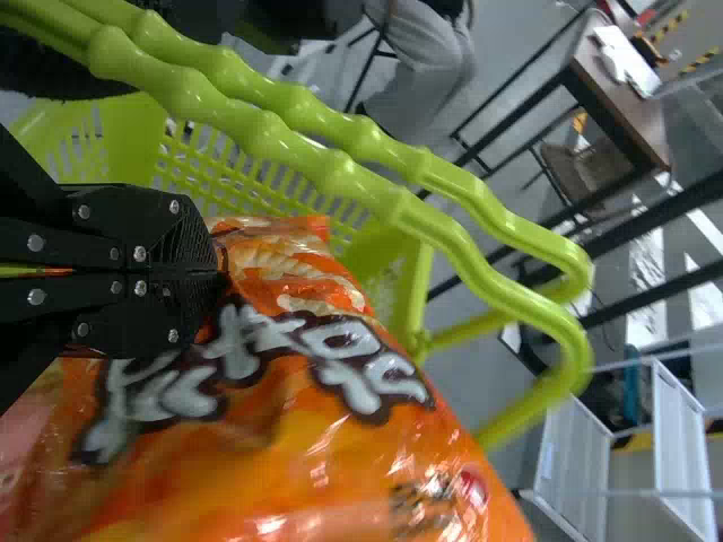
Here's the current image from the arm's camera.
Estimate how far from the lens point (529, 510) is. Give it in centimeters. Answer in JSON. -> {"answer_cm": 161.4}
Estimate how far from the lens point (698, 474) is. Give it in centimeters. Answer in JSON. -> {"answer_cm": 140.5}
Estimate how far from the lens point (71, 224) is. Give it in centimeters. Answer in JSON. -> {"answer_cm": 11.1}
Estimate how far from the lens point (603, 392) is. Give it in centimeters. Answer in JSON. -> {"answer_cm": 218.9}
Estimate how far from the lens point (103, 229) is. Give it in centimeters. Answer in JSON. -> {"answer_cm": 11.8}
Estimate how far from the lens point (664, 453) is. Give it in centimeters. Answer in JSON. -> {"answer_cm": 136.0}
